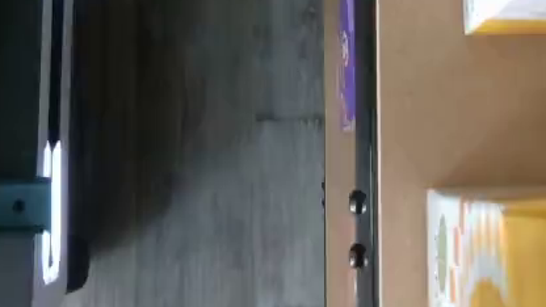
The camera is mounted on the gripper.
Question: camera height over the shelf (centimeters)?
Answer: Around 26 cm

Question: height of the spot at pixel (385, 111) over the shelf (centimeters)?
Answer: Around 0 cm

